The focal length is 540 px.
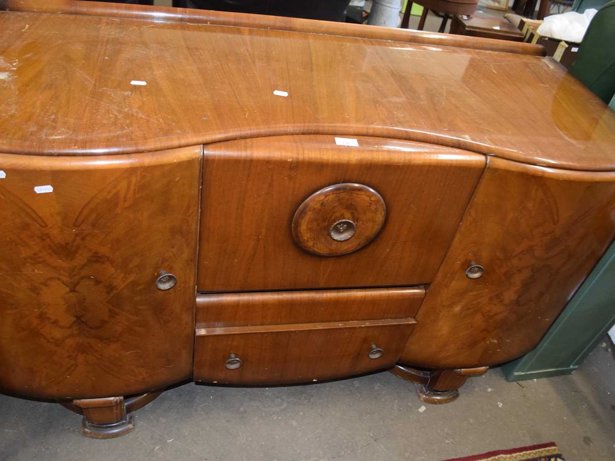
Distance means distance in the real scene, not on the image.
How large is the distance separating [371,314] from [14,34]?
0.88 metres

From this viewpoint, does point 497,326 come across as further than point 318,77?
Yes

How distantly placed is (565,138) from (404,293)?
430 millimetres

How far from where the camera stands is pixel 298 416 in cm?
141

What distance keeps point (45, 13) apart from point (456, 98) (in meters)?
0.84

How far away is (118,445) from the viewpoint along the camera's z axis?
1.28 metres

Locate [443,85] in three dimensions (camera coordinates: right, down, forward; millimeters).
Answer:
(277, -296, 1106)

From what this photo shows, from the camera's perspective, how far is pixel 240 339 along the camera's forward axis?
3.63 feet

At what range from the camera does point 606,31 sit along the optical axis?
1290 mm

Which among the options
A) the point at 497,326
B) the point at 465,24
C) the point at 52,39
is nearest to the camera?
the point at 52,39

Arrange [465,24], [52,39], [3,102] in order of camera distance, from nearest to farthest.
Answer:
[3,102] → [52,39] → [465,24]

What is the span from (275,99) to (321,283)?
36 centimetres

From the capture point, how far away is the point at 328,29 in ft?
4.03

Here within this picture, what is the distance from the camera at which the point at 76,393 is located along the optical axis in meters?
1.11

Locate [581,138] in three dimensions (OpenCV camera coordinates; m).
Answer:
(0.52, -0.18, 1.04)

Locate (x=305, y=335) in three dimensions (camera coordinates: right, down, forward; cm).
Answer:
(0, 22, 114)

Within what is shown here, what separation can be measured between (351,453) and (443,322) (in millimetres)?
422

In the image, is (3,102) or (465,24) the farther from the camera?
(465,24)

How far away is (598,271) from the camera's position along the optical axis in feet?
4.31

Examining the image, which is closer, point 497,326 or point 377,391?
point 497,326

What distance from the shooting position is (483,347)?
132cm

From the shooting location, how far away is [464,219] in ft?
3.33

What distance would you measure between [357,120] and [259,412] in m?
0.85
